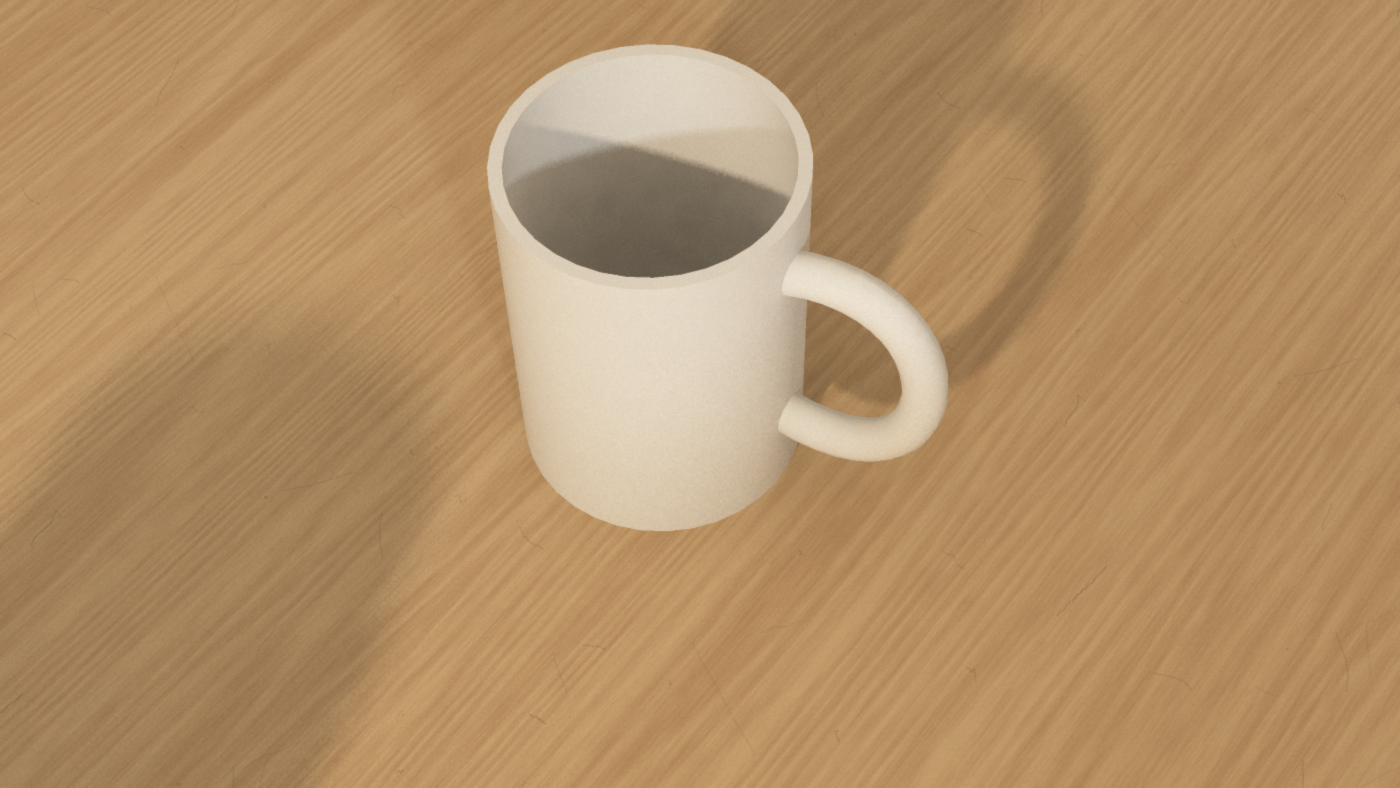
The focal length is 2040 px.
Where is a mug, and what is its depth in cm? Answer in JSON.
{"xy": [695, 348], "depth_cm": 42.0}
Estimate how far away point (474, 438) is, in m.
0.492
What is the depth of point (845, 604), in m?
0.464
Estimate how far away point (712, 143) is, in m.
0.458
